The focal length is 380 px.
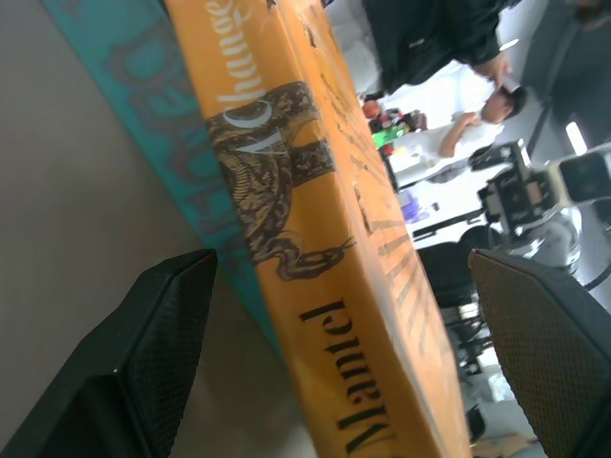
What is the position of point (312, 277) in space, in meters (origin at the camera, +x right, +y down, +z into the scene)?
(0.001, 0.009, 0.070)

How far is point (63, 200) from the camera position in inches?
3.55

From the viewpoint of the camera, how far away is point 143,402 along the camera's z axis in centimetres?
6.1

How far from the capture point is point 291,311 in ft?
0.230

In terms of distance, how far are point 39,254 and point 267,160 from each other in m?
0.053

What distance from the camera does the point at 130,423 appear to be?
2.36 inches

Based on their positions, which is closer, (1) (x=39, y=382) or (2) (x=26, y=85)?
(1) (x=39, y=382)

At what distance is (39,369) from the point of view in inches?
2.77

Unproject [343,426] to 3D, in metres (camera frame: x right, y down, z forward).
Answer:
(0.007, 0.035, 0.067)

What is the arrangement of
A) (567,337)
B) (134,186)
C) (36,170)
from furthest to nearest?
(134,186) → (36,170) → (567,337)

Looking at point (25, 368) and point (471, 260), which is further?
point (471, 260)

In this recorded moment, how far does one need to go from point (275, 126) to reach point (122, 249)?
5.5 centimetres

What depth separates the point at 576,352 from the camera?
6.1cm

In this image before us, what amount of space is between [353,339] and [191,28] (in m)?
0.072

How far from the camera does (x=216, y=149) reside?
77mm

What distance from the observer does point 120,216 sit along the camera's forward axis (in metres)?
0.104

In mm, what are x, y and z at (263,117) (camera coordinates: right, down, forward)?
(-8, -23, 76)

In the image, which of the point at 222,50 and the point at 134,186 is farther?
the point at 134,186

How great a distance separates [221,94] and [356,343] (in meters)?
0.056

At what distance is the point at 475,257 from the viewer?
0.100 m

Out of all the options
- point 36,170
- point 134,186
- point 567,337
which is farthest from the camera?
point 134,186
